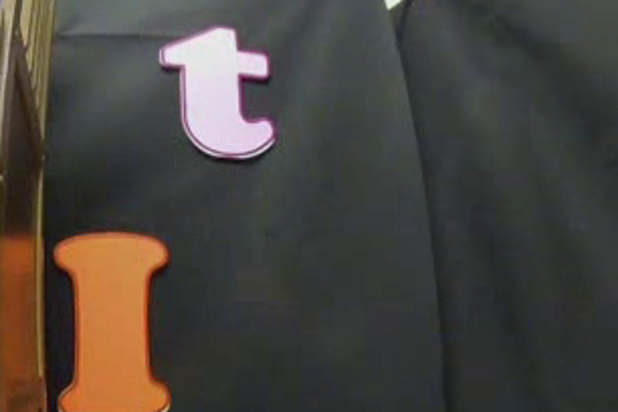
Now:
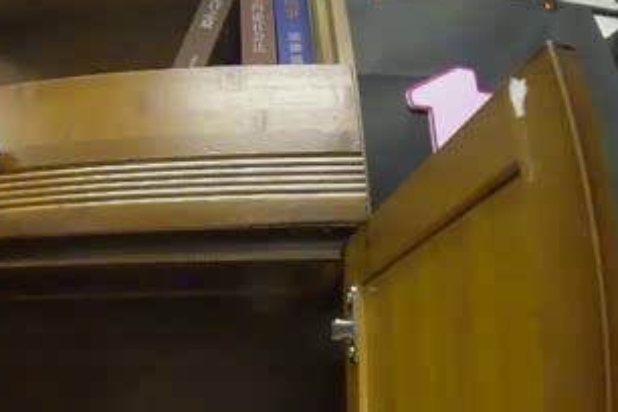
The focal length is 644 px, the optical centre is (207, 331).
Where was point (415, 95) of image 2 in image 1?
[168, 54]
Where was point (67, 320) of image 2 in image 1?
out of view
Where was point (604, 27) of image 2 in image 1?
out of view
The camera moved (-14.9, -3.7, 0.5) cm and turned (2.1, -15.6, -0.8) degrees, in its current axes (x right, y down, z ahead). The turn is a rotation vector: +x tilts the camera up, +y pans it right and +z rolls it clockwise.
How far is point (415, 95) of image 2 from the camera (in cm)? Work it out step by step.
Same point in image 1: (168, 54)
Lens distortion: too large to triangulate
Depth by eye ≈ 107.4 cm
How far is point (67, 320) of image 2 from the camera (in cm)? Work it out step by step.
Same point in image 1: out of view, so can't triangulate
Depth by eye ≈ 87.6 cm
